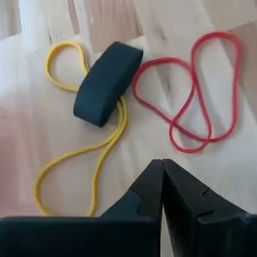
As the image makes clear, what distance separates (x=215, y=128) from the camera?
131 millimetres

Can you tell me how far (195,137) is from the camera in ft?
0.429

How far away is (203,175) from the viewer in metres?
0.126

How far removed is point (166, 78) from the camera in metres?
0.146

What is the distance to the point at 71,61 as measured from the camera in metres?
0.168

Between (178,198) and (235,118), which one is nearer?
(178,198)

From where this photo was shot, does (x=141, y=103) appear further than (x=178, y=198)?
Yes

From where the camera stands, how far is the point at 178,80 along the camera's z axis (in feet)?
0.472

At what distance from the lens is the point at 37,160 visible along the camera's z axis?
155 mm

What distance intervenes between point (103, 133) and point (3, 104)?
0.082m

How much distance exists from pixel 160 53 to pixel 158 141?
0.192ft

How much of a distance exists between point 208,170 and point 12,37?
0.178 m

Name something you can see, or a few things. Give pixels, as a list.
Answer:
- red rubber band (198,93)

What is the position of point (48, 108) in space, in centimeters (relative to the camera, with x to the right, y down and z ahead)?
(-5.5, -1.4, 16.3)

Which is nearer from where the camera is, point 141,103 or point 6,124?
point 141,103

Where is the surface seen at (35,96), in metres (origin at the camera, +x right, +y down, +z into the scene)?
(-0.066, -0.023, 0.169)

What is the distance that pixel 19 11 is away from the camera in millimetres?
194

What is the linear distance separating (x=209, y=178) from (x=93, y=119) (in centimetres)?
7.4
